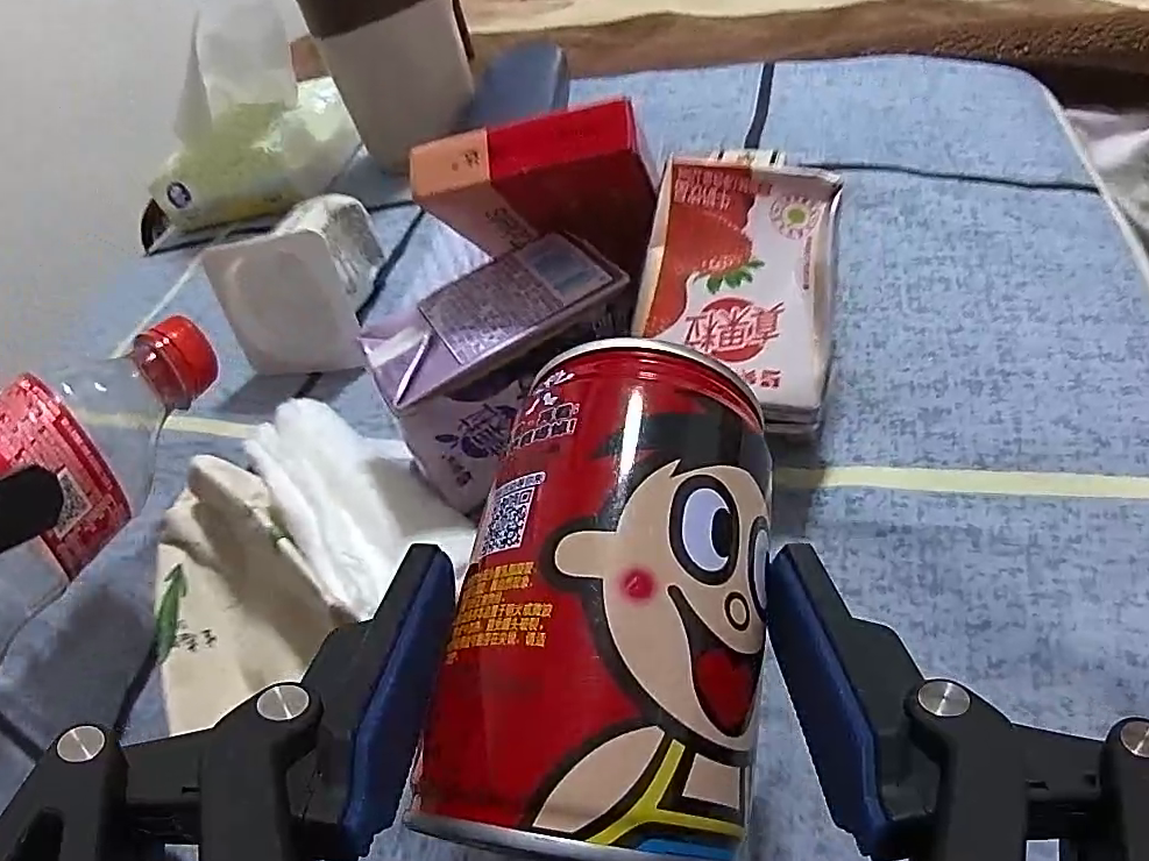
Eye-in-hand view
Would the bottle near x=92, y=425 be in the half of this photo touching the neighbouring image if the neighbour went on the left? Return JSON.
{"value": "yes"}
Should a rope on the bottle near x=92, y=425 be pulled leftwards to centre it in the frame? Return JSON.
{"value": "no"}
